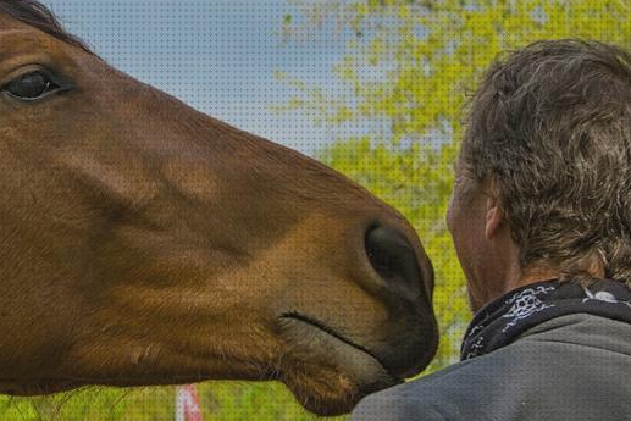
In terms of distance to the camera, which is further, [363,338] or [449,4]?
[449,4]

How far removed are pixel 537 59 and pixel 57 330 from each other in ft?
1.98

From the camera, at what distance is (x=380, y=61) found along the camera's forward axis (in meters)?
8.76

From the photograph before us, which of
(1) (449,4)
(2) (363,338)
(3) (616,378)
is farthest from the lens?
(1) (449,4)

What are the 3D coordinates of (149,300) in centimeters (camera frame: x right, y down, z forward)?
(-16, 9, 134)

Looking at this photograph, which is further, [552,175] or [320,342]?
[320,342]

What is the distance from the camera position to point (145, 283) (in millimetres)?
1339

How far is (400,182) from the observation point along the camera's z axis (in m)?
8.19

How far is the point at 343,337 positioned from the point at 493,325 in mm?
374

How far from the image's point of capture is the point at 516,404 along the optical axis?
2.66 ft

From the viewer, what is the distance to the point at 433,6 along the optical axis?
867 cm

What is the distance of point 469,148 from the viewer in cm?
93

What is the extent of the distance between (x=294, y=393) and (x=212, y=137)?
279 mm

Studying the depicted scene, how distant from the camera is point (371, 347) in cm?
123

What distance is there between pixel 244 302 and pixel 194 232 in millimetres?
88

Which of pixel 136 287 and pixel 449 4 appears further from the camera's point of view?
pixel 449 4

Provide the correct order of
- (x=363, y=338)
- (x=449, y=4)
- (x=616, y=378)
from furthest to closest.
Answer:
1. (x=449, y=4)
2. (x=363, y=338)
3. (x=616, y=378)

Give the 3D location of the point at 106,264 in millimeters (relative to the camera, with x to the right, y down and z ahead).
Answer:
(-203, 52, 1347)

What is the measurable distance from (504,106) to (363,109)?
782cm

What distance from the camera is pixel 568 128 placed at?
0.88 metres

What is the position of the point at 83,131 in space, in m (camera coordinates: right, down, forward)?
(-0.23, -0.08, 1.36)

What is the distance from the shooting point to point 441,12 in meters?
8.63

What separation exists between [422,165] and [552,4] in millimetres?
1187
